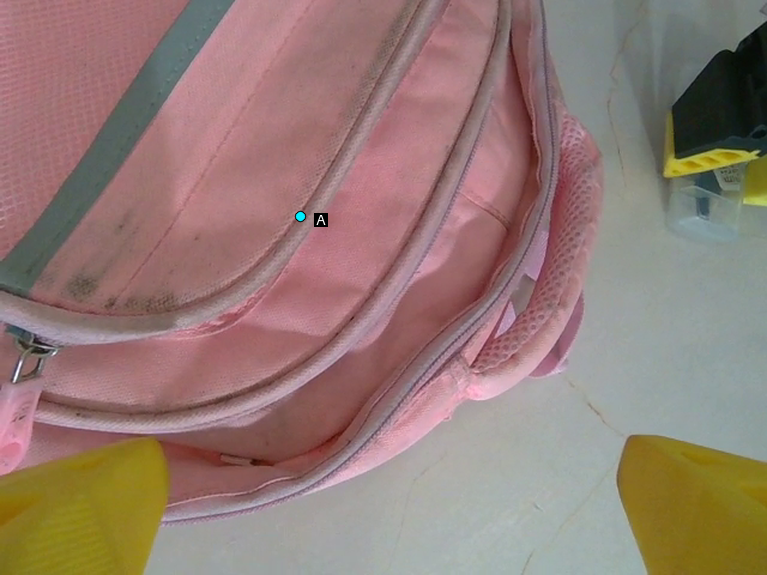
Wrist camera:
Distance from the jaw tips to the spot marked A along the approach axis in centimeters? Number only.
6
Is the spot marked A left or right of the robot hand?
left
